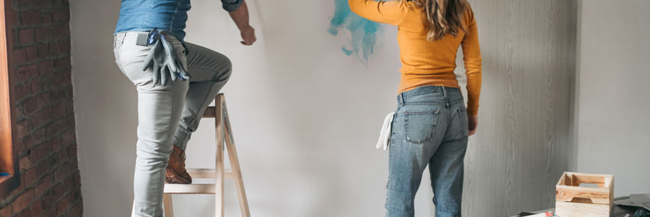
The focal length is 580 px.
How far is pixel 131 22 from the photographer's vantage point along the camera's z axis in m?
1.93

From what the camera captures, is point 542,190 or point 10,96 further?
point 542,190

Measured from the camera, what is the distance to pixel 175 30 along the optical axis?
1.96 meters

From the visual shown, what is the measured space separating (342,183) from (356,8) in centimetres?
94

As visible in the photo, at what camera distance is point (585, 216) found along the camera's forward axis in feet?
6.46

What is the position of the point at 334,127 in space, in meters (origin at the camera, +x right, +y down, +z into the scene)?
(0.04, 0.09, 2.87)

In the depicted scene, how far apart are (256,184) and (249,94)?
46 centimetres

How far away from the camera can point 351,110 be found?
2860 millimetres

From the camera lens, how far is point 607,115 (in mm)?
2815

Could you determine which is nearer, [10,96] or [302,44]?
[10,96]

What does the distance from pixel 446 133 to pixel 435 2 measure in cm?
51

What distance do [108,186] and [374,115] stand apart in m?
1.39

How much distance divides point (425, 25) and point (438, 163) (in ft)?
1.89

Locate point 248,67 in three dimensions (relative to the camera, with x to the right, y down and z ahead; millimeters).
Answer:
(-375, -199, 2808)

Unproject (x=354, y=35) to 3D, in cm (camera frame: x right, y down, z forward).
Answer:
(14, -36, 280)

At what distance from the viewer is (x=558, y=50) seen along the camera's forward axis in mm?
2822

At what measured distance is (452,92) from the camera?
227cm

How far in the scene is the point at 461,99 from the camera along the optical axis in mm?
2315

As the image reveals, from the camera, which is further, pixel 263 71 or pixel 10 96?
pixel 263 71

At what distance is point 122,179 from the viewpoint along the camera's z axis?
9.47 feet

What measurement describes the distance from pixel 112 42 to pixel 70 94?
1.10 ft
